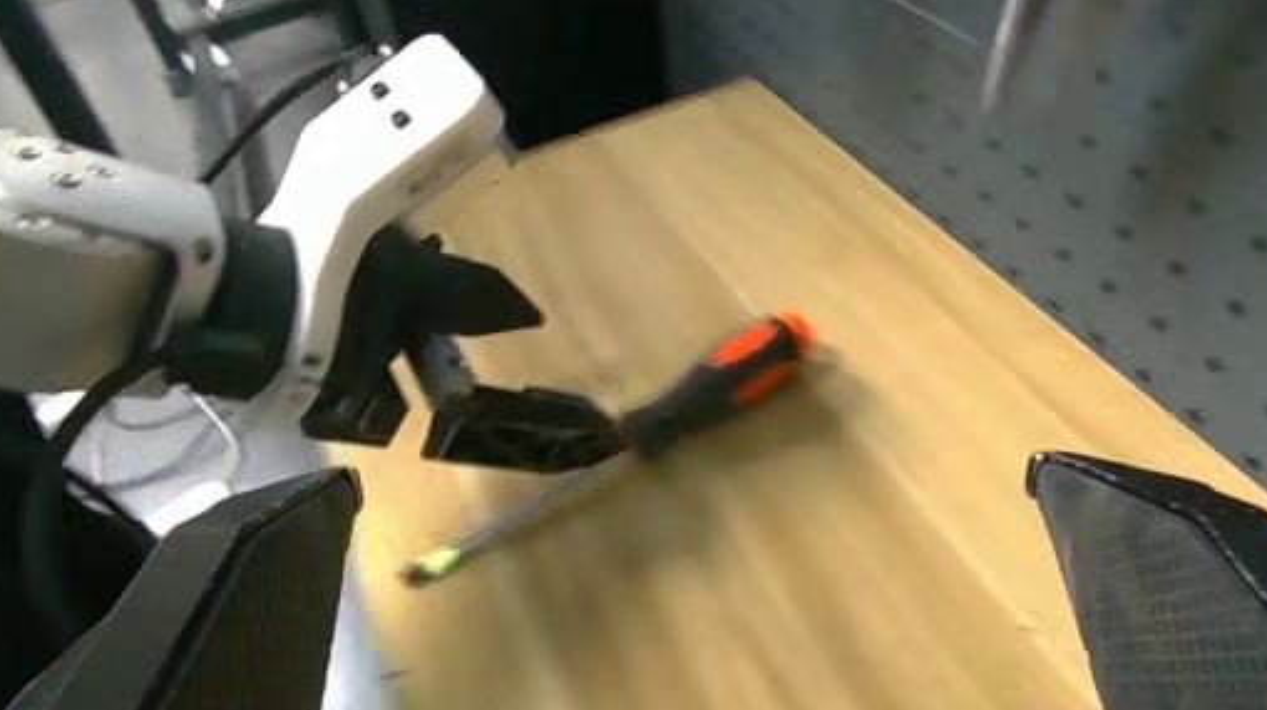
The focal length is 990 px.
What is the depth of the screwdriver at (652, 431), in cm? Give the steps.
Physical size ≈ 17.8 cm
Edge pixels: (417, 588), (808, 327)
Size in the image = √((808 - 417)² + (588 - 327)²) = 470 px
Distance = focal length × physical size / size in the image = 990 × 17.8 / 470 = 37.5 cm
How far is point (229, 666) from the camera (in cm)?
7.3
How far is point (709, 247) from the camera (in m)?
0.473
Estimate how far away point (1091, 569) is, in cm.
9.3
